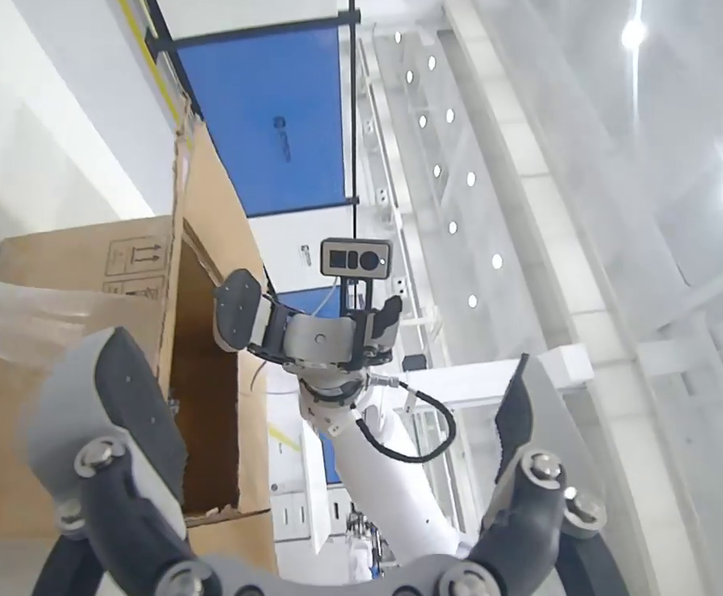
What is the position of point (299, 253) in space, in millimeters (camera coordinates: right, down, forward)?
(-645, -472, 4040)

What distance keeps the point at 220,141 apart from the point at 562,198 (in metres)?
4.210

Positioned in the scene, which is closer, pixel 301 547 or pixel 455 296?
pixel 301 547

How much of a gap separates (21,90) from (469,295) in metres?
6.649

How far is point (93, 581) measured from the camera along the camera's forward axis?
0.066m

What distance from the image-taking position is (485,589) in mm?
57

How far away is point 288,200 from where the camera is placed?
134.32 inches

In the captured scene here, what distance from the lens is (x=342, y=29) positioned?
7.468 feet

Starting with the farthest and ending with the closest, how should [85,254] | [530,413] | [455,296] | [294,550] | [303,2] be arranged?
[455,296], [294,550], [303,2], [85,254], [530,413]

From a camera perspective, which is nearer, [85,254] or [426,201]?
[85,254]

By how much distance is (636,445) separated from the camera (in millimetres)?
4443

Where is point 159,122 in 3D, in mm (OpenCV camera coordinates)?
(-1172, -1022, 2181)

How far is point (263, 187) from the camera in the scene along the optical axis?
3.248 m

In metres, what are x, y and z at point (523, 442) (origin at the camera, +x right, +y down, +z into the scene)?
(0.040, 0.035, 0.092)

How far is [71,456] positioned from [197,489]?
0.399 m

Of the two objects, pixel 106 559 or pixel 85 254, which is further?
pixel 85 254

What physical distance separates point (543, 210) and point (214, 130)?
3.993m

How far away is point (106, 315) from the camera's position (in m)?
0.253

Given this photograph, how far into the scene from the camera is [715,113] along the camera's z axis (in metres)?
3.366

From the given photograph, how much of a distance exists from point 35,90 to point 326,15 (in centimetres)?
229.4

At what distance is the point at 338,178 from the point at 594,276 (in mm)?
3434

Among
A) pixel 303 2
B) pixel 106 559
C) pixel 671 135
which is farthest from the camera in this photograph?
pixel 671 135

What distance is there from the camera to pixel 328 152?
3027mm
